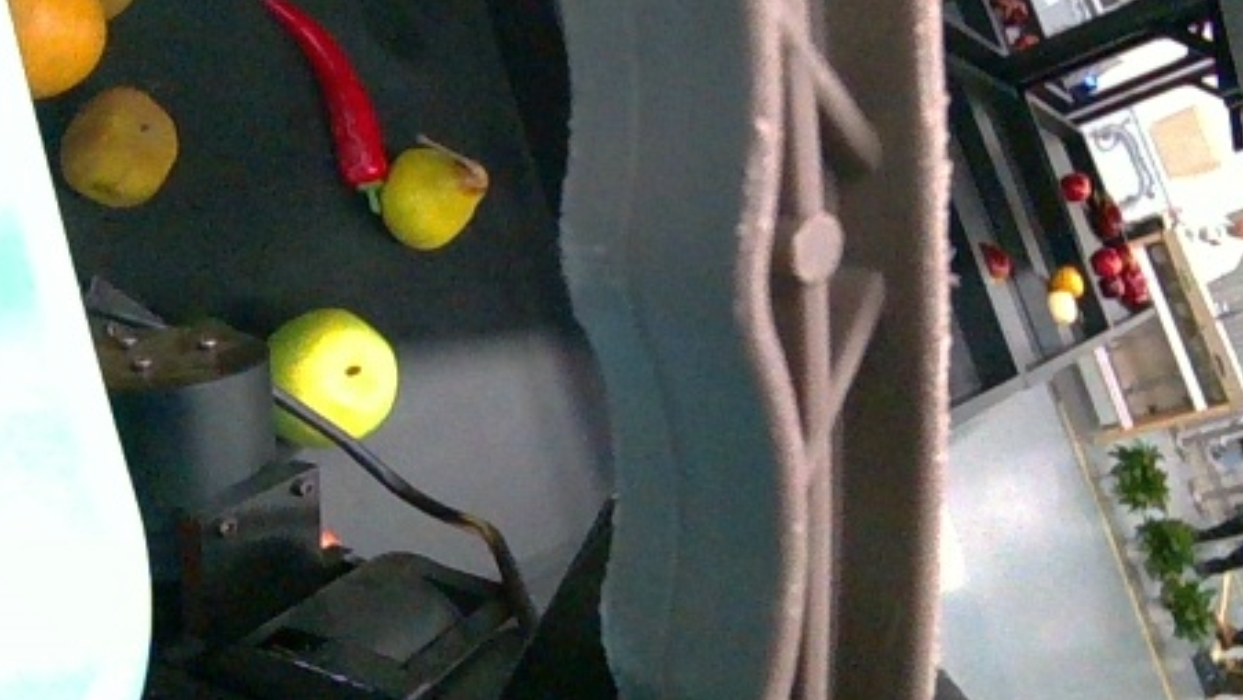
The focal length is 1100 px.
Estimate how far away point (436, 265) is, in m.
0.78
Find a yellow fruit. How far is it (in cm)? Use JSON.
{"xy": [117, 150], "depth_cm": 54.8}
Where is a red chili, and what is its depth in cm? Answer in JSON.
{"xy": [356, 128], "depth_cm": 72.8}
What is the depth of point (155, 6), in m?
0.63
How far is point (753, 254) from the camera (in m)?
0.06
